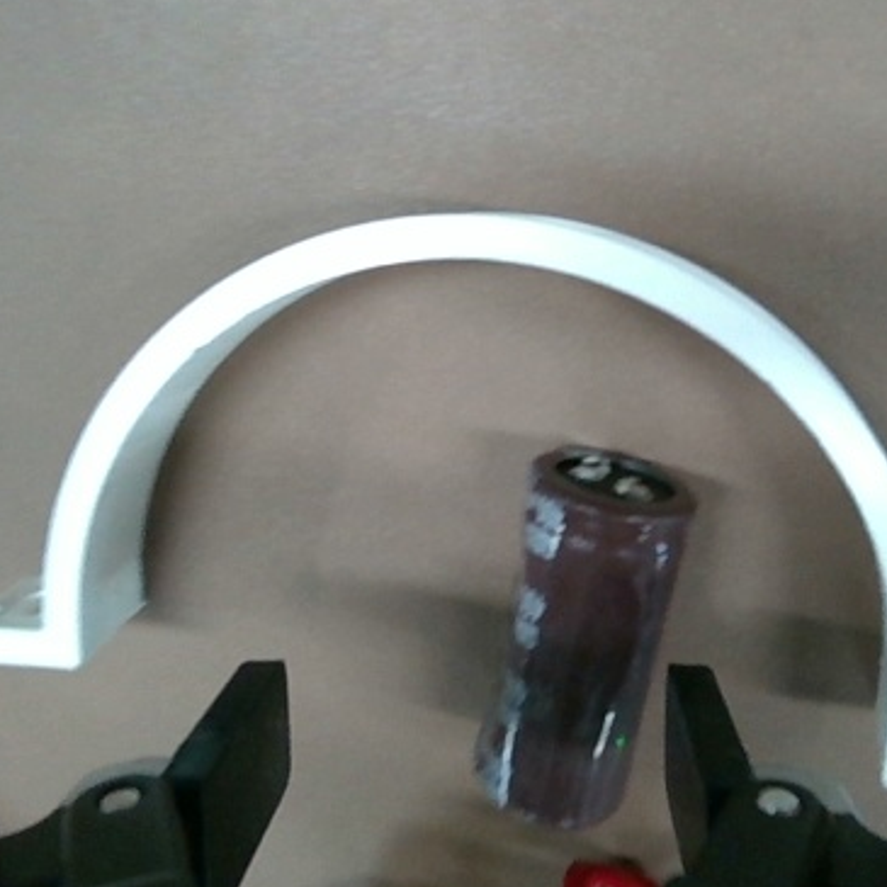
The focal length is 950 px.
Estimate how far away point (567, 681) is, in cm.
15.8
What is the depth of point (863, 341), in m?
0.167
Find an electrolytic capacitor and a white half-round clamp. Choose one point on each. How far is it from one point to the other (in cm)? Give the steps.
Electrolytic capacitor: pixel (582, 630), depth ≈ 15.5 cm
White half-round clamp: pixel (477, 239), depth ≈ 15.1 cm
Offset in the image plane ≈ 6.6 cm
Depth offset = 15.5 - 15.1 = 0.4 cm
Straight-line distance = sqrt(offset in the image plane^2 + depth offset^2) = sqrt(6.6^2 + 0.4^2) = 6.6 cm
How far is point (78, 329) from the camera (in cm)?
19.0
